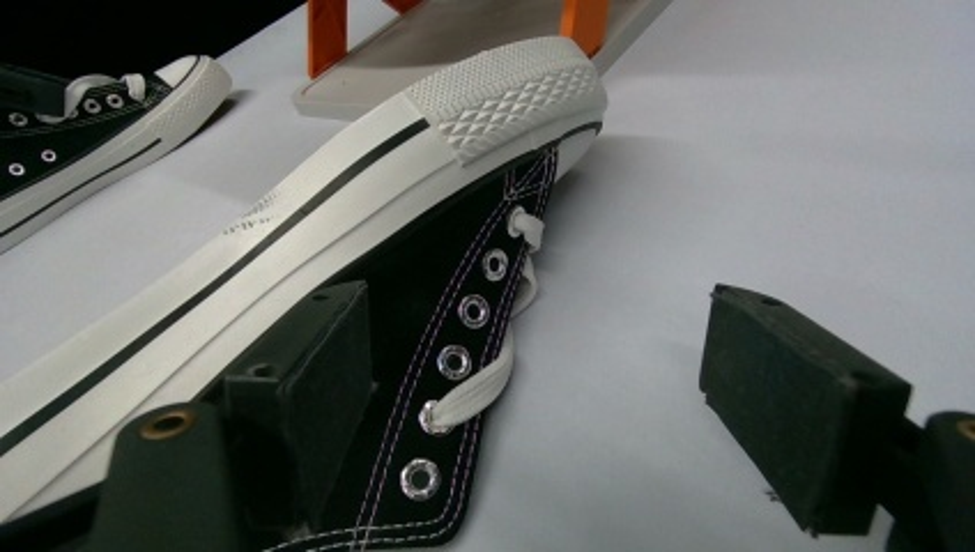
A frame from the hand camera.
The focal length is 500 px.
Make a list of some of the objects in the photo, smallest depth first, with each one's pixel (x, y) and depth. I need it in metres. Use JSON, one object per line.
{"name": "black canvas sneaker", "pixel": [433, 201], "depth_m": 0.135}
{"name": "orange and gray stand", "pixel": [421, 37], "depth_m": 0.381}
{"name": "black canvas sneaker", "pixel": [111, 127], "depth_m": 0.391}

